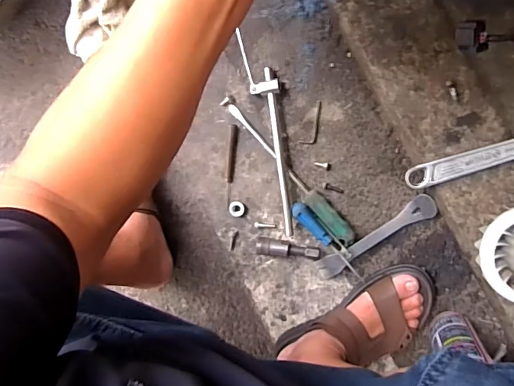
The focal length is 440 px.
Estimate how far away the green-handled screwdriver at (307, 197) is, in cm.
64.8
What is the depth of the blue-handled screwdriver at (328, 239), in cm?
64.1
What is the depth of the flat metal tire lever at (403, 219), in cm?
63.8
